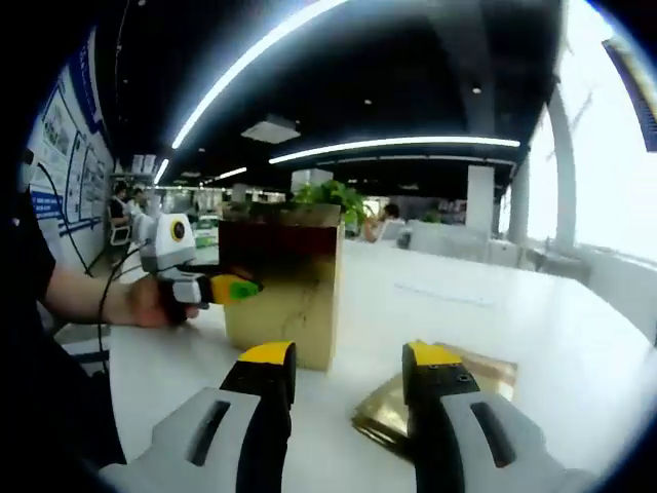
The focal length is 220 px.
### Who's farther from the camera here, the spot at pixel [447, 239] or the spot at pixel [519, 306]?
spot at pixel [447, 239]

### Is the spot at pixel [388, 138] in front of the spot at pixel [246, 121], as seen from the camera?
no

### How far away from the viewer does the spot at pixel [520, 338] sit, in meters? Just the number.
0.25

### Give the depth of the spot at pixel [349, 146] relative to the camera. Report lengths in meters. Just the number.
4.53

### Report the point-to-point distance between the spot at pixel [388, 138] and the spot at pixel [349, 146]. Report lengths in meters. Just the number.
0.91

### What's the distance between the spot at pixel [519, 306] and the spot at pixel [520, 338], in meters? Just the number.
0.18

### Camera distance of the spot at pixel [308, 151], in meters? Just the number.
4.82

